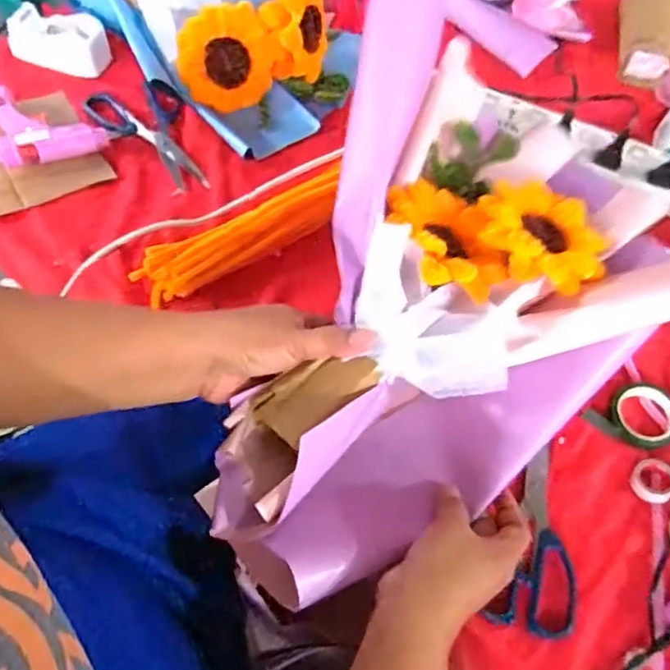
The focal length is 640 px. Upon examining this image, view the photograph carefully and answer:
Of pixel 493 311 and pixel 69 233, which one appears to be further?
pixel 69 233

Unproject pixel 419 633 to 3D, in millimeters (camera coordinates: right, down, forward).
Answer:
(50, 176, 375)

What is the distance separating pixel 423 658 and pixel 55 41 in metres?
0.705

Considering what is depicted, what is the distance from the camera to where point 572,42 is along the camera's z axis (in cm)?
77.8

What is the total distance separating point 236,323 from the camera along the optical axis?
435 millimetres

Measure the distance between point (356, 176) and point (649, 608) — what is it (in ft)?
1.257

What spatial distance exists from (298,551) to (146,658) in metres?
0.109

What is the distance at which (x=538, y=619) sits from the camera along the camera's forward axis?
1.516 ft

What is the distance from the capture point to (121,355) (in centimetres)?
40.6

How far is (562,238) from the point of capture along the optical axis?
0.510 metres

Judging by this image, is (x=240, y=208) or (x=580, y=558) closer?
(x=580, y=558)

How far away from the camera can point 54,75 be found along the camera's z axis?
2.335 feet

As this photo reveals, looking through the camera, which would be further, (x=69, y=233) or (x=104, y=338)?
(x=69, y=233)

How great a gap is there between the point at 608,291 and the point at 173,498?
359 mm

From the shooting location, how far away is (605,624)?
463mm

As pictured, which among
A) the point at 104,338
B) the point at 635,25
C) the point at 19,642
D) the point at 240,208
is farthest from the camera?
the point at 635,25

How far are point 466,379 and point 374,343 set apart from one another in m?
0.070

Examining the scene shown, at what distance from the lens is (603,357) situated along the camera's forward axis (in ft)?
1.605

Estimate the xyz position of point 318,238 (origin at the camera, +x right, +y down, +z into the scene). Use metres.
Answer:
(-0.016, -0.092, 0.609)

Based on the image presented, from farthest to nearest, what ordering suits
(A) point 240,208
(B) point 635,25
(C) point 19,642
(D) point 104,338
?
(B) point 635,25 → (A) point 240,208 → (D) point 104,338 → (C) point 19,642

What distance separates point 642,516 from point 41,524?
1.446 ft

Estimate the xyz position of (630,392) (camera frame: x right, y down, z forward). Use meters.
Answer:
(0.254, 0.049, 0.545)

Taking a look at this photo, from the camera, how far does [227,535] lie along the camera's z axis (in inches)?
17.03
